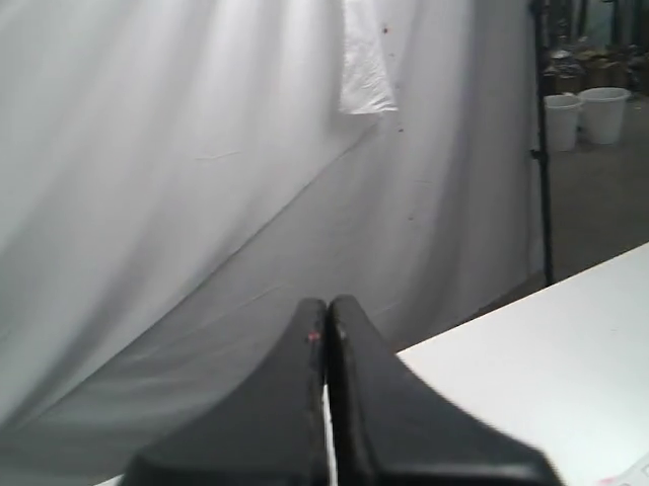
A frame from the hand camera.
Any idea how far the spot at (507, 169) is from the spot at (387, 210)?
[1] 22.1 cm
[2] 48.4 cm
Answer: [2]
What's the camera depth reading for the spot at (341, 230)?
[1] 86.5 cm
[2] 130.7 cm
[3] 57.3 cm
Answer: [2]
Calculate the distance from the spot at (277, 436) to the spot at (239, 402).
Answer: 1.3 cm
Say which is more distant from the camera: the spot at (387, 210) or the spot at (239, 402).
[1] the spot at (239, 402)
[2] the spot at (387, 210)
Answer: [2]
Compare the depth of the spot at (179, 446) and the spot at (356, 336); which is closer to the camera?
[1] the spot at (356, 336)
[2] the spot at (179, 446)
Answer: [2]
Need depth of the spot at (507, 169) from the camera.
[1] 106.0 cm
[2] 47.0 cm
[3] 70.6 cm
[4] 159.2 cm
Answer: [4]
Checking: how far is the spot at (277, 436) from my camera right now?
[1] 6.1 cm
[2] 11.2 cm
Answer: [1]
